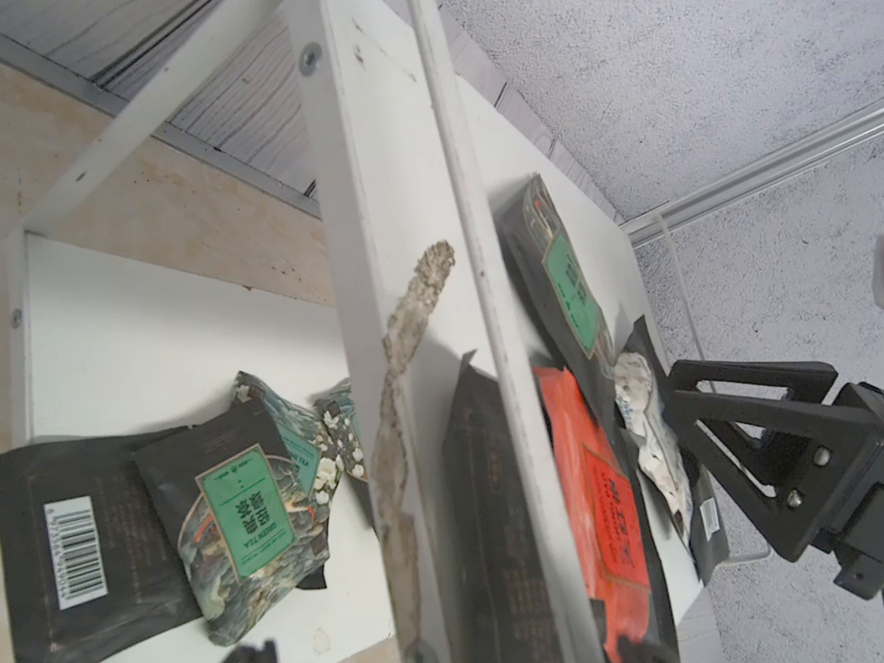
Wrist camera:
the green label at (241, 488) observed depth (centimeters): 25.9
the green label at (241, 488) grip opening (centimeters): 3.1
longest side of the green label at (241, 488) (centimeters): 4.8
